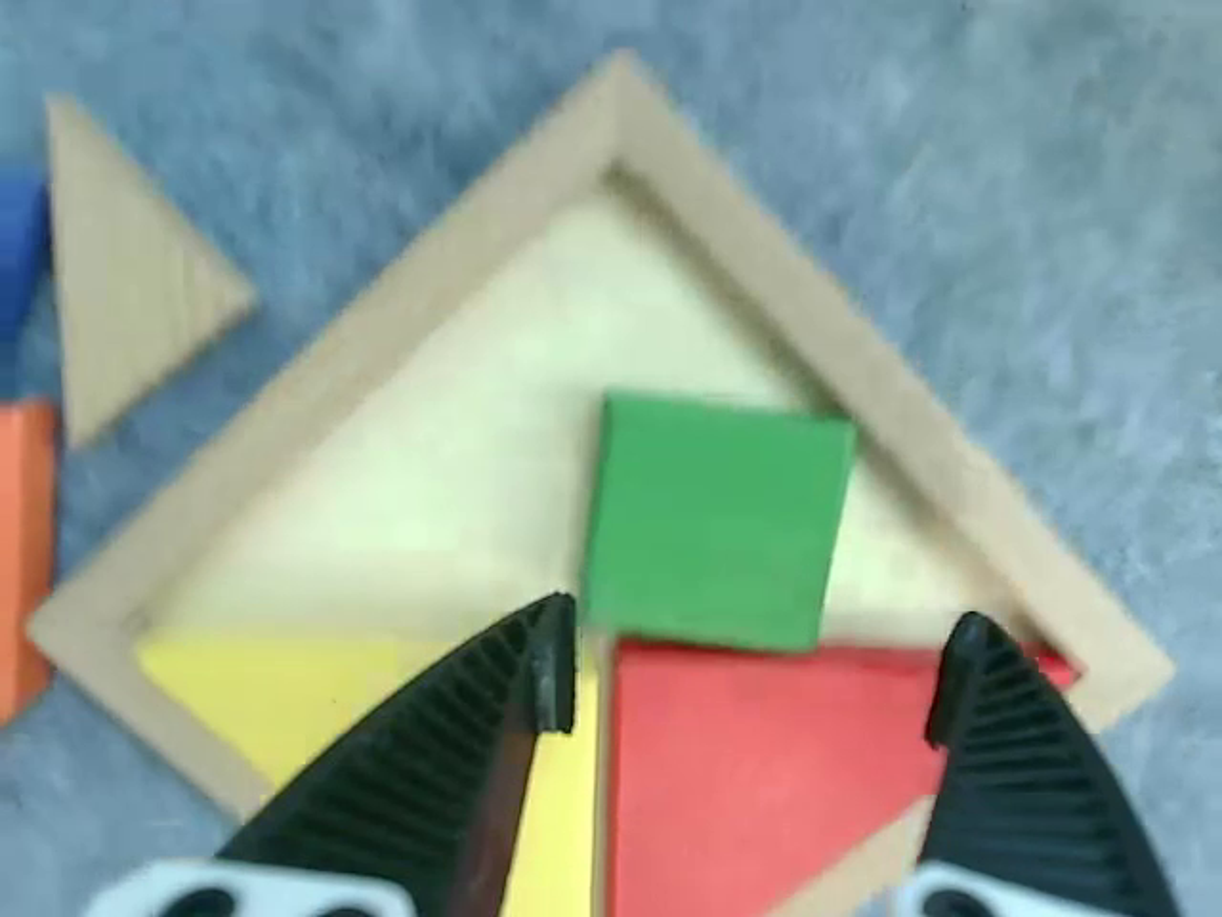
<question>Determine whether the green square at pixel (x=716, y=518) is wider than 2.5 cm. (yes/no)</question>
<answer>yes</answer>
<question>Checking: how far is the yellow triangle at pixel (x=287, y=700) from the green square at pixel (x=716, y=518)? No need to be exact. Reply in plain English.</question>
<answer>roughly 7 cm</answer>
